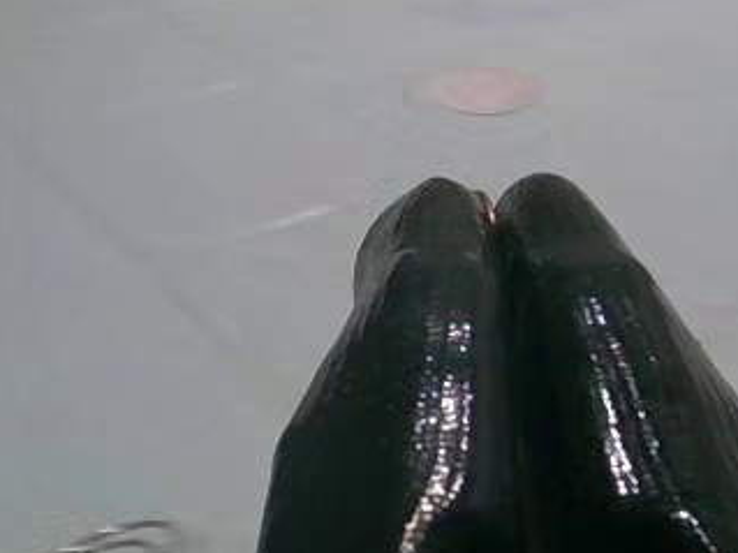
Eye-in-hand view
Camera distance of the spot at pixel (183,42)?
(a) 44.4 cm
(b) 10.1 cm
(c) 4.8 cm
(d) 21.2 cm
(a) 44.4 cm

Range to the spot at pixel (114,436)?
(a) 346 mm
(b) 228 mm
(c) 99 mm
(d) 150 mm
(b) 228 mm

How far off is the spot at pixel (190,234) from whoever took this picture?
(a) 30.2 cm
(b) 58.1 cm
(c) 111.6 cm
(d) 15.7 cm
(a) 30.2 cm

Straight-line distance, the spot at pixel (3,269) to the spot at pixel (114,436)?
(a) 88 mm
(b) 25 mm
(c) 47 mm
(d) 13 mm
(a) 88 mm

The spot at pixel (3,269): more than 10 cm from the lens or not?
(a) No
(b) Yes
(b) Yes

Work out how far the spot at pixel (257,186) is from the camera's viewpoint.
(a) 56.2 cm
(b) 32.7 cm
(b) 32.7 cm

